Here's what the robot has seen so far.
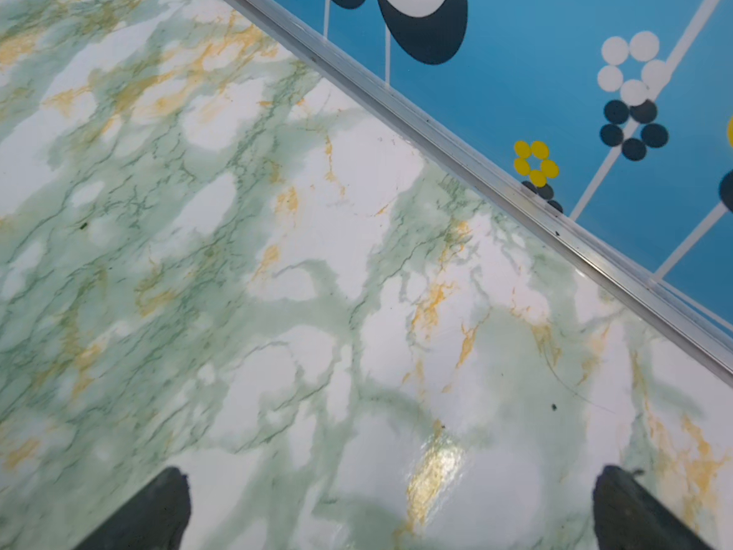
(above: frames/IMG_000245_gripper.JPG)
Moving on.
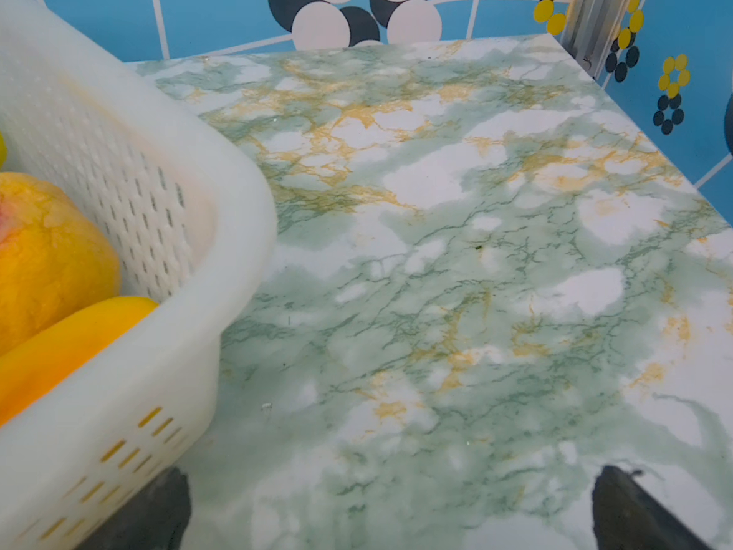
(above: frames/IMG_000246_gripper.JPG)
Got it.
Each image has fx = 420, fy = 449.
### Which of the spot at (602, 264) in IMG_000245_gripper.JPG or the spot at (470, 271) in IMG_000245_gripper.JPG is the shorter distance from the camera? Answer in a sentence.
Of the two, the spot at (602, 264) in IMG_000245_gripper.JPG and the spot at (470, 271) in IMG_000245_gripper.JPG, the one nearest the camera is the spot at (470, 271) in IMG_000245_gripper.JPG.

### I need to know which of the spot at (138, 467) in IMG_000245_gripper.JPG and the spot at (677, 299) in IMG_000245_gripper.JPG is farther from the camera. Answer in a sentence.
Depth comparison of the spot at (138, 467) in IMG_000245_gripper.JPG and the spot at (677, 299) in IMG_000245_gripper.JPG: the farther is the spot at (677, 299) in IMG_000245_gripper.JPG.

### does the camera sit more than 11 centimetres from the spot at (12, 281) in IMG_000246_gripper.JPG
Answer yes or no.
yes

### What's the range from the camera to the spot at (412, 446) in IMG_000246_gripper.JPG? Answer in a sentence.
The spot at (412, 446) in IMG_000246_gripper.JPG has a depth from the camera of 17.0 centimetres.

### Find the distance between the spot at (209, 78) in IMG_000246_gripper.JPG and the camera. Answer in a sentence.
The range from the camera to the spot at (209, 78) in IMG_000246_gripper.JPG is 34.1 centimetres.

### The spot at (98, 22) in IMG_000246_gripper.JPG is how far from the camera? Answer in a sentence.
Seen from the camera, the spot at (98, 22) in IMG_000246_gripper.JPG lies at a depth of 36.6 centimetres.

